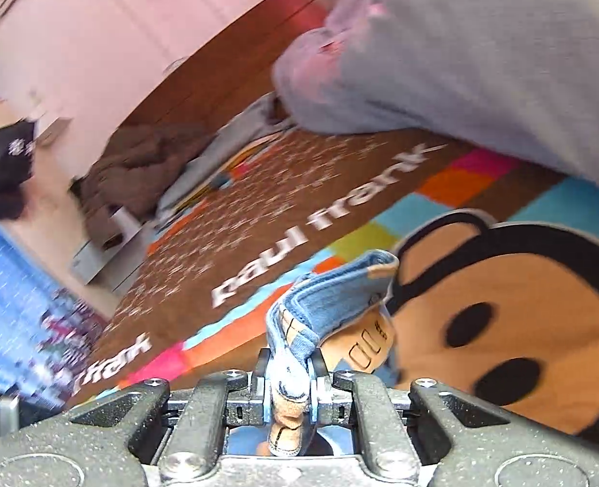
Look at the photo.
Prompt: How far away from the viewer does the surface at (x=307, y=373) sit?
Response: Around 103 millimeters.

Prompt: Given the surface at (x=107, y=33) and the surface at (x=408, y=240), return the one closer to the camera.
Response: It's the surface at (x=408, y=240).

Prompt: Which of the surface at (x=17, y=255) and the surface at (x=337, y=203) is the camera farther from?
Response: The surface at (x=17, y=255), I'd say.

